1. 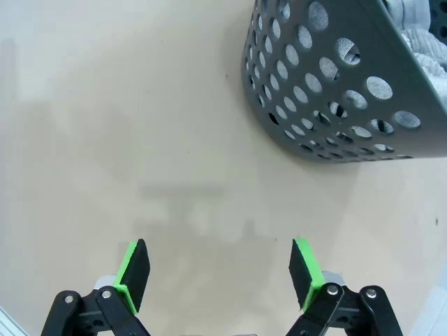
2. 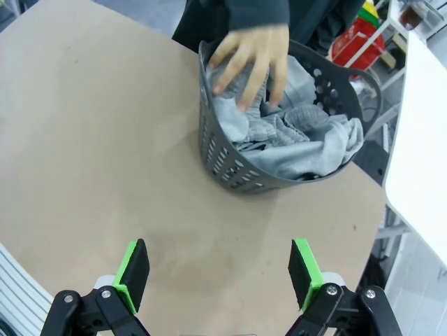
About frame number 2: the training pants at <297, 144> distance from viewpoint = 12.4 inches
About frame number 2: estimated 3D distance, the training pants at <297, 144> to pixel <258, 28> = 6.4 inches
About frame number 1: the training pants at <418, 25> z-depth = 6.5 inches
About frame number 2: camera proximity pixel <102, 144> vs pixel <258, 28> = Pixel <258, 28>
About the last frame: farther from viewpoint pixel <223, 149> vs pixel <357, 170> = Pixel <357, 170>
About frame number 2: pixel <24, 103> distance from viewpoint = 16.5 inches
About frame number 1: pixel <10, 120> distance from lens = 8.3 inches
